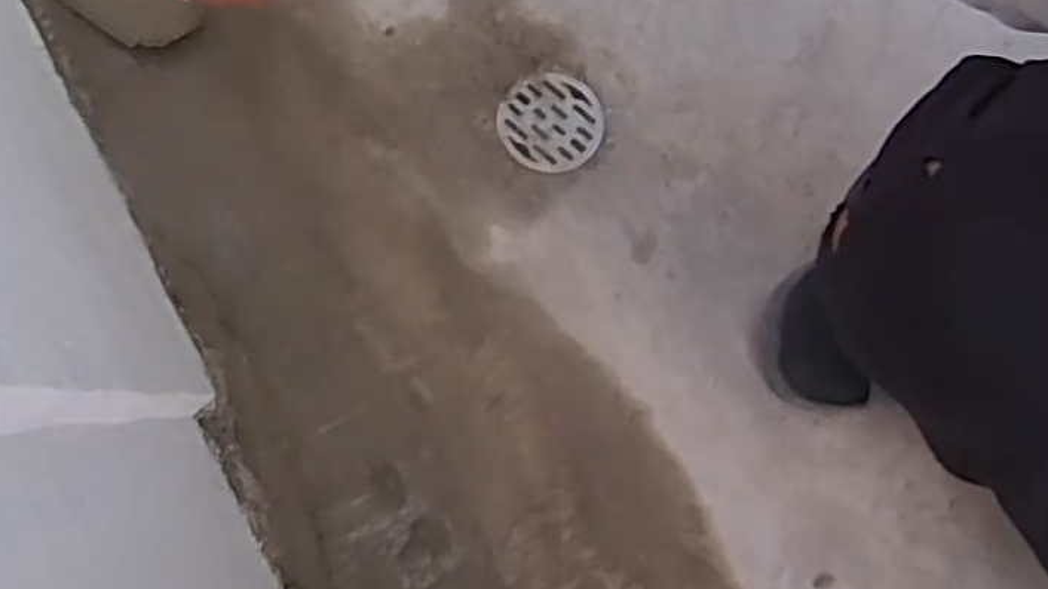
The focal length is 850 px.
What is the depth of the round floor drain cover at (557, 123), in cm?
62.2
